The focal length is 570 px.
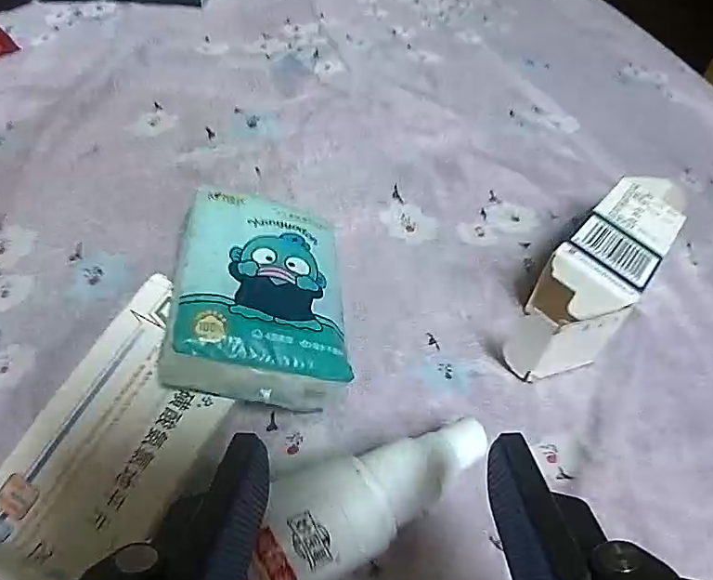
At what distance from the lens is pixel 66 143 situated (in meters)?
0.247

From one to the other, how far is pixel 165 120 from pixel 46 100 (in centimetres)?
7.8

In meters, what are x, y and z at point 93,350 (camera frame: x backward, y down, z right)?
(-0.163, 0.018, -0.082)

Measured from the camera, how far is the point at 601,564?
7.2 centimetres

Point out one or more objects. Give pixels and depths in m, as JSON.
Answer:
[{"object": "long white box", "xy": [86, 454], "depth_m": 0.142}, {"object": "opened white carton", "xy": [597, 277], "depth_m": 0.184}, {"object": "white bottle", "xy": [356, 509], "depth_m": 0.130}, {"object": "lilac flowered tablecloth", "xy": [476, 91], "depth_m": 0.328}, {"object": "teal tissue pack", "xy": [258, 300], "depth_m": 0.163}]

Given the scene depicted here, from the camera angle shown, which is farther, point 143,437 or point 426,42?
point 426,42

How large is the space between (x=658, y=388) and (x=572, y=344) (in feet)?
0.161

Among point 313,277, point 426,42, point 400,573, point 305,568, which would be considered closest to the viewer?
point 305,568

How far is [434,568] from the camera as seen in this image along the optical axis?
0.146 meters

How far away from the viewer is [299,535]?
12.3 centimetres

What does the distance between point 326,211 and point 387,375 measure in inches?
3.19

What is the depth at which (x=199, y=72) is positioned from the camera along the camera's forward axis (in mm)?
301

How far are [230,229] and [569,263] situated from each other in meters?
0.114

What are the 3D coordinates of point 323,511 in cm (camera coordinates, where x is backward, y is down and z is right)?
(-12.7, 5.2, -0.8)

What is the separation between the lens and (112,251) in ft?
0.680

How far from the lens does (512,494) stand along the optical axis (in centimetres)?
9.7

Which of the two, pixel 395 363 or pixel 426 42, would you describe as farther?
pixel 426 42

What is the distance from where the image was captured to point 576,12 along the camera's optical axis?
1.571 ft
